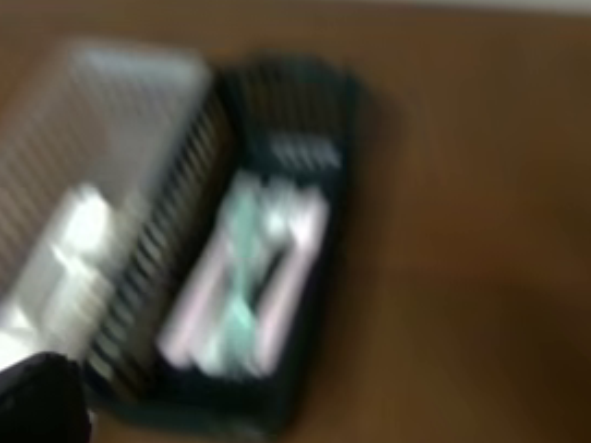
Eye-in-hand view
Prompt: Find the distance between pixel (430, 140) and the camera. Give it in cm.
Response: ~62.0 centimeters.

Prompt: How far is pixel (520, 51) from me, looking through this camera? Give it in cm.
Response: ~67.4 centimeters.

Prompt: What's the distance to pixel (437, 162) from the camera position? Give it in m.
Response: ~0.603 meters.

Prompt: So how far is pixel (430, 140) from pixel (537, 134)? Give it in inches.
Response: ~3.8 inches.

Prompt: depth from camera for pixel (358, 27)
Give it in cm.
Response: ~72.3 centimeters.

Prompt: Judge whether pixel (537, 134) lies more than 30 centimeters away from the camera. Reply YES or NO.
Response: YES.

